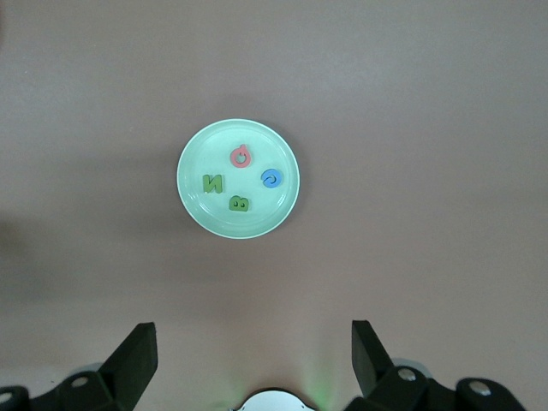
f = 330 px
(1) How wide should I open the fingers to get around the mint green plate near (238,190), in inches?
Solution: approximately 7.8 in
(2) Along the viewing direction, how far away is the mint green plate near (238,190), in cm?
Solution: approximately 56.1 cm
